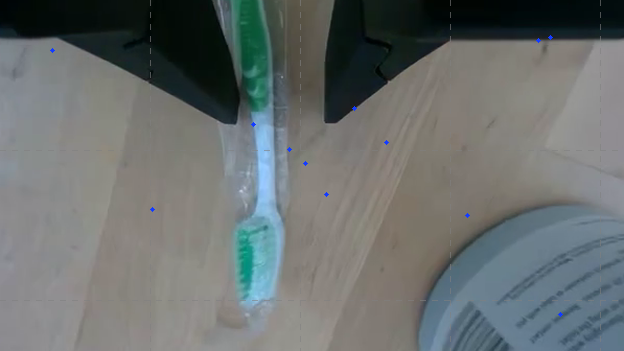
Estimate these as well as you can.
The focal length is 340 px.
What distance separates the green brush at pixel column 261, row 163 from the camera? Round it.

around 11 cm

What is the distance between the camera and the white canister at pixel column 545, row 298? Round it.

around 9 cm

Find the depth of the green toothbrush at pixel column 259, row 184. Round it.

around 11 cm

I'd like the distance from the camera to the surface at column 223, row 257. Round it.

around 12 cm

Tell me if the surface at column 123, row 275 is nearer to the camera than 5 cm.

nope

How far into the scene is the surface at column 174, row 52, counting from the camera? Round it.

around 7 cm

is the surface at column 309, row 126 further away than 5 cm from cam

yep

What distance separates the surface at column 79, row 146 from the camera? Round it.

around 10 cm

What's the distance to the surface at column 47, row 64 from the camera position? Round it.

around 10 cm

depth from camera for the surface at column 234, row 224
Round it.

around 11 cm

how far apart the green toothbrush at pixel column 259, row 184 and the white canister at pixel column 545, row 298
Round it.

around 9 cm

